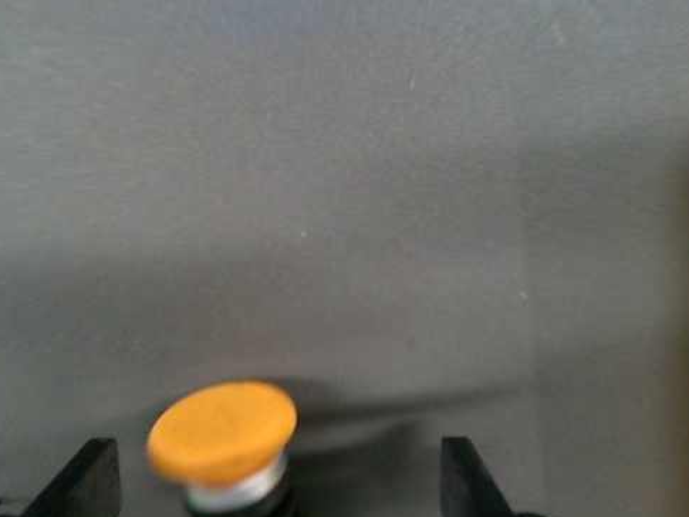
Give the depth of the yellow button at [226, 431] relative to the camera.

I'd estimate 5.7 in.

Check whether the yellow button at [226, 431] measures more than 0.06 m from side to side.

no

